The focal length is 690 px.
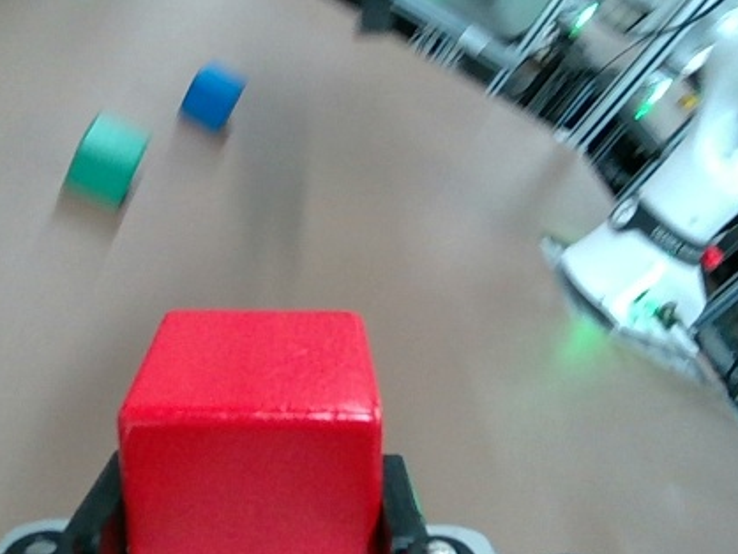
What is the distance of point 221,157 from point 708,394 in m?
0.74

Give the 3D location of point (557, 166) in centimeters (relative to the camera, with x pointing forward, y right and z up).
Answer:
(143.5, 38.3, 22.8)

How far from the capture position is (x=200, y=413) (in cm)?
12.6

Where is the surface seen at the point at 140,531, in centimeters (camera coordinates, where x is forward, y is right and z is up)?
(12.9, -4.4, -4.8)

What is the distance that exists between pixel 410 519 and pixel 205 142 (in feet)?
2.18

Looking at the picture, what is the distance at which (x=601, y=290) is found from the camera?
3.288 ft

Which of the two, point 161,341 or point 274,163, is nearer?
point 161,341

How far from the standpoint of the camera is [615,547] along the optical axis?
2.077 feet

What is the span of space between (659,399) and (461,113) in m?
0.67

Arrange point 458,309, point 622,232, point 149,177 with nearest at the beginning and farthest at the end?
point 149,177 → point 458,309 → point 622,232

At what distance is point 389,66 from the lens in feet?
4.33

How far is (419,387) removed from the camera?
2.102 feet

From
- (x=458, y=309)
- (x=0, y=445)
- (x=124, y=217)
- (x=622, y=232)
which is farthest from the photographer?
(x=622, y=232)

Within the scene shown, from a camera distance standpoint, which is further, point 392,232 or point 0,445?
point 392,232

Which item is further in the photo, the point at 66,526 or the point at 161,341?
the point at 161,341

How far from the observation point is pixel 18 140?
1.849 ft

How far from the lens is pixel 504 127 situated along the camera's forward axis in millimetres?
1436

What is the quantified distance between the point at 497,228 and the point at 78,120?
0.61 meters

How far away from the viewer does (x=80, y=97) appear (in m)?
0.66

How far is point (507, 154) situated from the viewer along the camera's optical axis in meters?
1.31

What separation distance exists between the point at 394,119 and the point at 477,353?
1.700 feet

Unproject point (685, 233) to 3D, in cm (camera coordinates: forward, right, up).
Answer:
(94.8, 41.8, 5.9)

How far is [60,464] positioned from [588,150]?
5.164 ft
